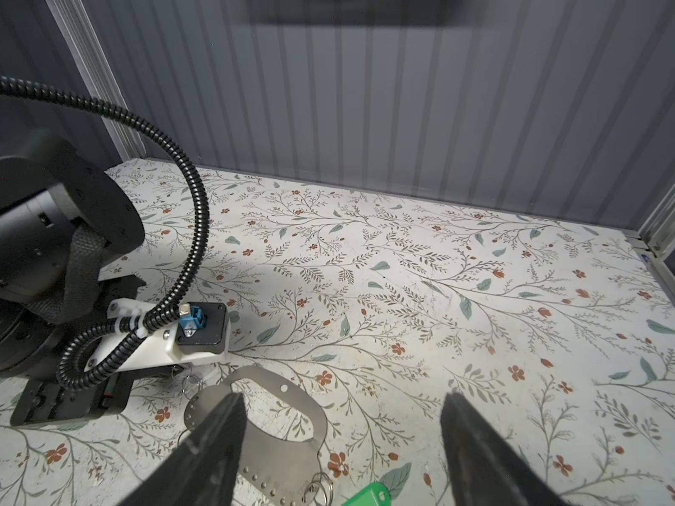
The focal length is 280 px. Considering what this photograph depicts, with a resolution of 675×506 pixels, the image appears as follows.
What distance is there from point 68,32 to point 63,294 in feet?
2.613

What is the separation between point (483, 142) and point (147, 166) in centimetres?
78.3

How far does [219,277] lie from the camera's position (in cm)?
43.3

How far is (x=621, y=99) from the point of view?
41.2cm

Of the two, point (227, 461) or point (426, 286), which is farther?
point (426, 286)

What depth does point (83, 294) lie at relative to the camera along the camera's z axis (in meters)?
0.170

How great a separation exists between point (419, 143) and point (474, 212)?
0.166 m

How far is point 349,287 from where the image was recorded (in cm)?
40.7

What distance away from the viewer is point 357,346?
0.339 m

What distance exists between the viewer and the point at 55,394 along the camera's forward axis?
207mm

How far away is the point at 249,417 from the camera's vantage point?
0.287m

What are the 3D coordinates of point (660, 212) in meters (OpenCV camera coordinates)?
(0.557, -0.066, 0.473)

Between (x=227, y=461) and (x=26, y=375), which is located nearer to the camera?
(x=227, y=461)

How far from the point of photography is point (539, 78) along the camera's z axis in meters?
0.431

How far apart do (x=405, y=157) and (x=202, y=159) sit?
0.536 metres

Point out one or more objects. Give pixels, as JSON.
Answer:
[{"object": "green tag", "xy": [366, 493]}]

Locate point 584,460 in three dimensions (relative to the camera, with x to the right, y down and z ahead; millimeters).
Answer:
(219, 171, 249)
